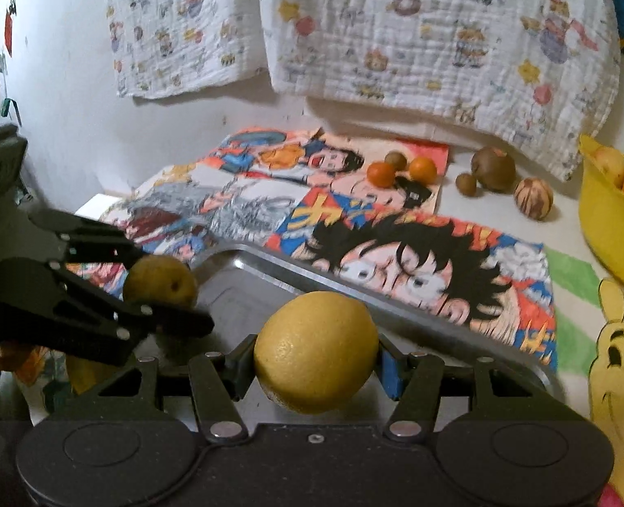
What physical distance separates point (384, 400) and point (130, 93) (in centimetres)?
83.1

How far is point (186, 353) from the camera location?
0.204m

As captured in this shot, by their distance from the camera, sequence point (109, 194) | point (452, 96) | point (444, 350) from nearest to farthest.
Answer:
1. point (444, 350)
2. point (452, 96)
3. point (109, 194)

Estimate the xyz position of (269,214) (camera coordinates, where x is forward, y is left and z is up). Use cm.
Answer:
(32.8, 4.6, 4.2)

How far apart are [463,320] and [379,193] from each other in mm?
188

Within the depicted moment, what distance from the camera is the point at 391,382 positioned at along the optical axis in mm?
102

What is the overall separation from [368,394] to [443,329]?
0.064m

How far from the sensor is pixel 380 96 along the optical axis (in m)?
0.360

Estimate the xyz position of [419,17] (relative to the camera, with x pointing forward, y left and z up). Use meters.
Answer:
(0.271, -0.128, 0.287)

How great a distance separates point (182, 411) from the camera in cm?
16.2

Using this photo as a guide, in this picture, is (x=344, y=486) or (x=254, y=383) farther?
(x=254, y=383)

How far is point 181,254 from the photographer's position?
28.4cm

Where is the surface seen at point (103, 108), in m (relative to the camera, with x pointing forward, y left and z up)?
(0.716, 0.655, 0.465)

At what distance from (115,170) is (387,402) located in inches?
44.54

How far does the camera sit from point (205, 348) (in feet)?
0.679

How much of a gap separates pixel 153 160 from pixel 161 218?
55.1 centimetres

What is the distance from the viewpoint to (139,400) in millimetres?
60

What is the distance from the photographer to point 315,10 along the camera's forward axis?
301mm

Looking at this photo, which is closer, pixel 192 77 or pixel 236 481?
pixel 236 481

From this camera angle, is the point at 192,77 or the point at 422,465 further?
the point at 192,77

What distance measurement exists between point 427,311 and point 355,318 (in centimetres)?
9.5

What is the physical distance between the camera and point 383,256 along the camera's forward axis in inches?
10.23

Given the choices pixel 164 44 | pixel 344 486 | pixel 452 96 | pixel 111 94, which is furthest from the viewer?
pixel 111 94
